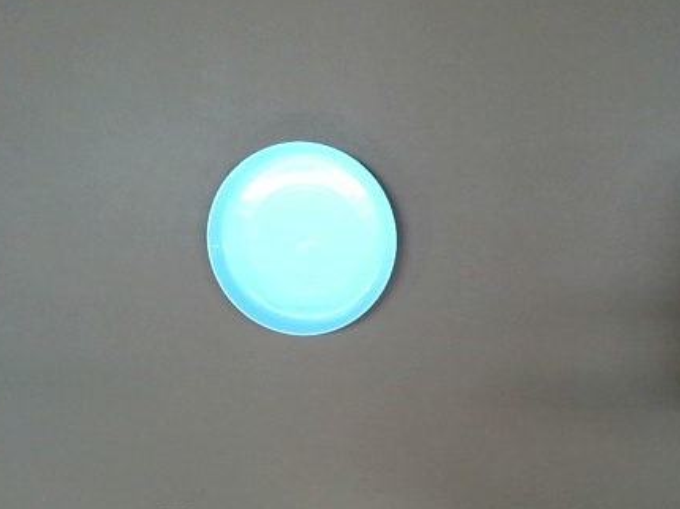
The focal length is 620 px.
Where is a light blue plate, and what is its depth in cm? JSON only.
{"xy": [302, 223], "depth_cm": 59.6}
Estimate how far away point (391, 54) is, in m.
0.574
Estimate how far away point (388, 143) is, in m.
0.587
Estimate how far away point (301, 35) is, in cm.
57.5
